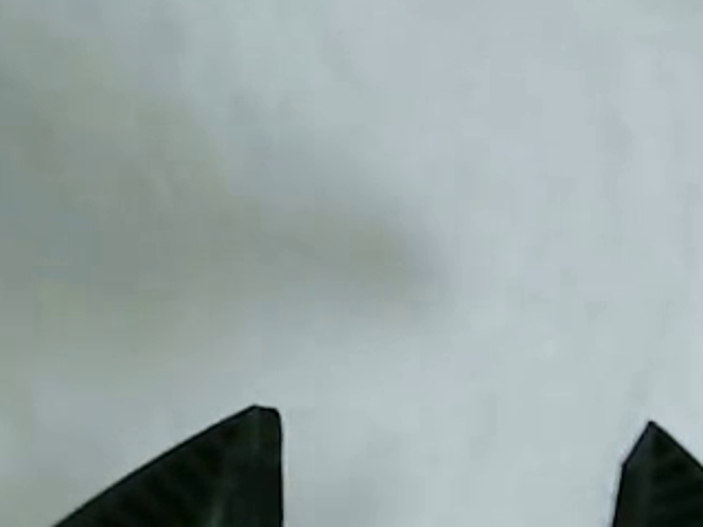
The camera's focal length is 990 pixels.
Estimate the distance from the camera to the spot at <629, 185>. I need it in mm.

161 mm

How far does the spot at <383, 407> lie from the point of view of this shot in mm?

159 mm

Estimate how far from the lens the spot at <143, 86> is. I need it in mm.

149 mm

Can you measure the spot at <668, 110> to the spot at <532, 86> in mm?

22 mm

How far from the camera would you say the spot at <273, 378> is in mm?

156 mm

